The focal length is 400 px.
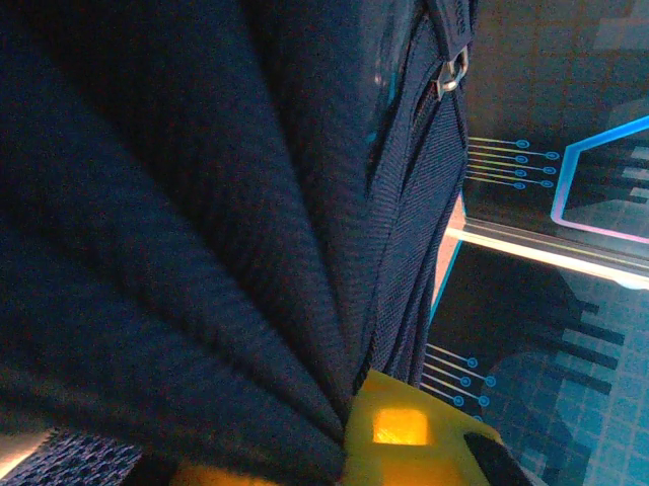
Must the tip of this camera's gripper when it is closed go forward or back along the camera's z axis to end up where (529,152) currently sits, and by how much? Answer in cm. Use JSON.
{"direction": "forward", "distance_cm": 46.3}

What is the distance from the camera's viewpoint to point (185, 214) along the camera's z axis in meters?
0.06

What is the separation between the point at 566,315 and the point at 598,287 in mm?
77

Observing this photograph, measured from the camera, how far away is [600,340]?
2.197 feet

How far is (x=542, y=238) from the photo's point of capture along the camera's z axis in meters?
0.74

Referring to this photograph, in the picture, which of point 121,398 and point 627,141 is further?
point 627,141

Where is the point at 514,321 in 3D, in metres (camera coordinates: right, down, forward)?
(0.355, 0.148, 0.732)

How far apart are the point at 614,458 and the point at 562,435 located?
7.0 centimetres

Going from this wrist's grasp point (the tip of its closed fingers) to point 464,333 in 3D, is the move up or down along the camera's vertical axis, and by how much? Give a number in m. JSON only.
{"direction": "down", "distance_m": 0.141}

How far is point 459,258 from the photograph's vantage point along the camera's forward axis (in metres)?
0.82

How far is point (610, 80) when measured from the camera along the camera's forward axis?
1.328 feet

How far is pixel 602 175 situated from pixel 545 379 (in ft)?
1.18

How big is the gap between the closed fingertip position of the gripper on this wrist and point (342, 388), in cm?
2.5

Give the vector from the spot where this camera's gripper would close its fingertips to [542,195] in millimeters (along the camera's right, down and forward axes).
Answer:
(351, -110, 541)

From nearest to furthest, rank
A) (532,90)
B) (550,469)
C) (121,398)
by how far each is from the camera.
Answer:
(121,398)
(532,90)
(550,469)

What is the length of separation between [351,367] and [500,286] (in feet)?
2.53

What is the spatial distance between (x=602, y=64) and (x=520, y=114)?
113 millimetres

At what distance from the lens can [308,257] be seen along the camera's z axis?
2.54 inches

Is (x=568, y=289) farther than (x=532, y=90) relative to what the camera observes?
Yes

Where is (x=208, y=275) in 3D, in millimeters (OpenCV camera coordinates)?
(-16, 5, 54)

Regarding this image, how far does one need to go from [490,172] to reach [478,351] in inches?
13.13

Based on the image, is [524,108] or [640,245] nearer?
[524,108]

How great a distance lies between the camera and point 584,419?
63.8 cm

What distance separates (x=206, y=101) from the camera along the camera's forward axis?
0.05 metres

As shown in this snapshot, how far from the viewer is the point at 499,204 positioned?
71.0 centimetres

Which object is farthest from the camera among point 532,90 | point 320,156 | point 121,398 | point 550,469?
point 550,469

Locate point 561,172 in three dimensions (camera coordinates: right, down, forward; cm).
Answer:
(34.2, -10.1, 56.5)
